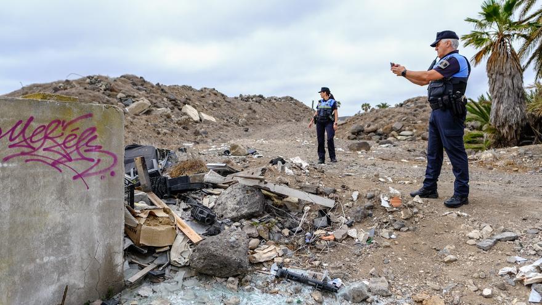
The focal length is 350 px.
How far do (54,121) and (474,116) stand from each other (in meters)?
14.6

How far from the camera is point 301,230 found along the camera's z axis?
14.0 feet

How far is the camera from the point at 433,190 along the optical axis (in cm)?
454

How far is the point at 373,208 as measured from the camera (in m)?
4.45

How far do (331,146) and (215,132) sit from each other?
430 inches

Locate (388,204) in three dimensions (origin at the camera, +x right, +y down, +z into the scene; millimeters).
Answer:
(1458, 643, 4383)

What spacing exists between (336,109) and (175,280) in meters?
5.71

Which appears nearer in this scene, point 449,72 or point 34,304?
point 34,304

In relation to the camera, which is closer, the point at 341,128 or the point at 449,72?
the point at 449,72

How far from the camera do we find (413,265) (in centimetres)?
346

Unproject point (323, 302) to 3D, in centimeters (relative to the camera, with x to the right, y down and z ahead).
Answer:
(45, 128, 301)

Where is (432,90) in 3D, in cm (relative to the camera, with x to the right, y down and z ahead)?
(188, -73, 412)

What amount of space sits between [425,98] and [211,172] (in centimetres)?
1935

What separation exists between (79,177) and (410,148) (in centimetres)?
1222

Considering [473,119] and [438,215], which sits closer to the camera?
[438,215]

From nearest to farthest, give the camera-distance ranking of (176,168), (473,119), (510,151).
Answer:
(176,168), (510,151), (473,119)

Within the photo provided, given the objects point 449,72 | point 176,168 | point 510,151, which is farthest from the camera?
point 510,151

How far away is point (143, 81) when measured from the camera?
73.3ft

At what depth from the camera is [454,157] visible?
407 cm

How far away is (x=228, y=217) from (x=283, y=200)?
801 millimetres

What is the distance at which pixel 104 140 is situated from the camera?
9.48ft

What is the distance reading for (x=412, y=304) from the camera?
2973 mm

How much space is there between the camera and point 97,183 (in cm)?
288
